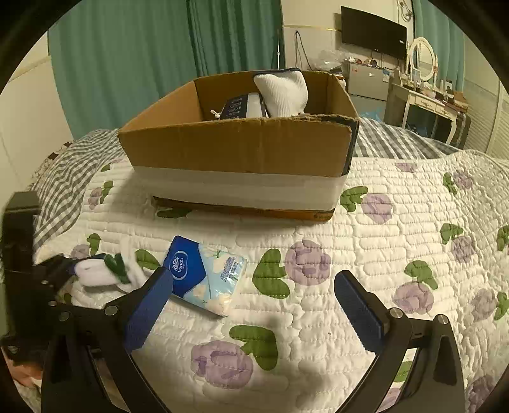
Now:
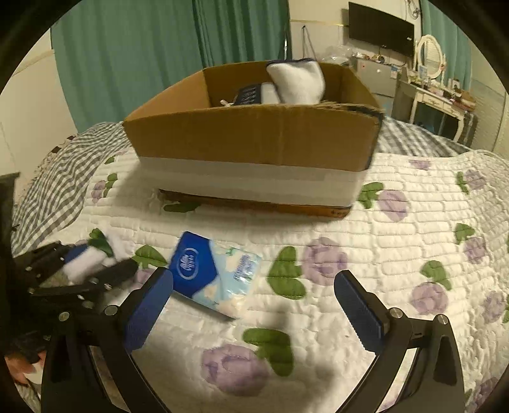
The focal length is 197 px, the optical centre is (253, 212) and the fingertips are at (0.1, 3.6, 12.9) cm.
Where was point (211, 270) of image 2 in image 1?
[200, 271]
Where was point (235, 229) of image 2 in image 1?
[223, 233]
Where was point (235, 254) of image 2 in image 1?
[221, 256]
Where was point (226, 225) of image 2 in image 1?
[215, 229]
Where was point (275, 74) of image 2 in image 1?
[261, 85]
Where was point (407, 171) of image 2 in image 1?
[392, 174]
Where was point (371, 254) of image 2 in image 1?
[354, 255]
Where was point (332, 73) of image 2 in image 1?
[320, 80]
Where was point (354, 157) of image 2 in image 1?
[331, 164]
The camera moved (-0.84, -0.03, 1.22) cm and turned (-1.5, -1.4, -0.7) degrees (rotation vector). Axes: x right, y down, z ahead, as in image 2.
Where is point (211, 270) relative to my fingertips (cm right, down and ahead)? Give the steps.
Same point in image 1: (200, 271)
Lens distortion: small
With the camera's turn undone = (200, 271) rotated by (1.5, 1.4, 0.7) degrees = (205, 264)
Shift in x = 205 − 211 = -6 px, too small to triangulate
Depth ≈ 14.3 cm
Right of the camera ≈ -3.2 cm
Down from the camera ≈ 4.4 cm
From the fingertips = (right, down, depth) − fingertips = (-3.2, 4.4, 14.3) − (0.1, 3.6, 12.9) = (-3.3, 0.8, 1.4) cm
Between the fingers? maybe
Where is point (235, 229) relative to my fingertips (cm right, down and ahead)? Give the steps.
Same point in image 1: (223, 233)
Lens distortion: small
With the camera's turn undone = (223, 233) rotated by (1.5, 1.4, 0.7) degrees = (228, 227)
Shift in x = 228 − 235 = -7 px, too small to triangulate
Depth ≈ 18.7 cm
Right of the camera = (x − centre x) × depth ÷ focal length = (235 − 253) × 18.7 ÷ 197 = -1.7 cm
Down from the camera = (y − centre y) × depth ÷ focal length = (229 − 212) × 18.7 ÷ 197 = 1.6 cm
From the fingertips = (right, down, depth) − fingertips = (-1.7, 1.6, 18.7) − (0.1, 3.6, 12.9) = (-1.8, -2.0, 5.8) cm
Between the fingers? no
